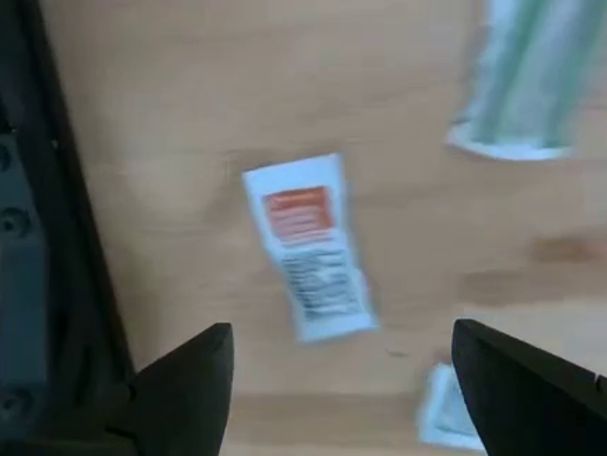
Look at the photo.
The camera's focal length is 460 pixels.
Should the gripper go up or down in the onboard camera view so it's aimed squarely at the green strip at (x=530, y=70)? up
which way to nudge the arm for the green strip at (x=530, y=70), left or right right
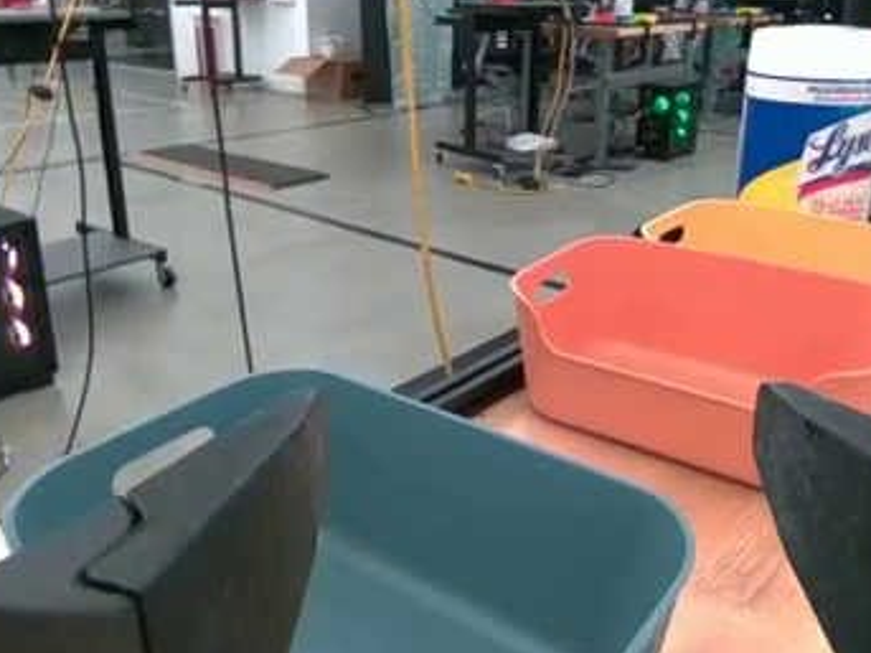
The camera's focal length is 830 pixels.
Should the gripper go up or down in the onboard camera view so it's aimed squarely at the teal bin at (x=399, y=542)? down
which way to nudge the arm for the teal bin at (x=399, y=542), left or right left
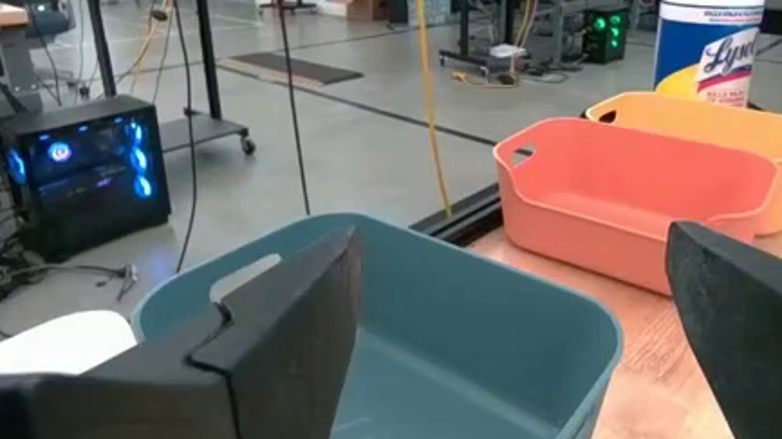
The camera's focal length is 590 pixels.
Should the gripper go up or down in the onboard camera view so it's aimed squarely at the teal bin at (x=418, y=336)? down
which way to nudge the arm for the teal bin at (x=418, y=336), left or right left
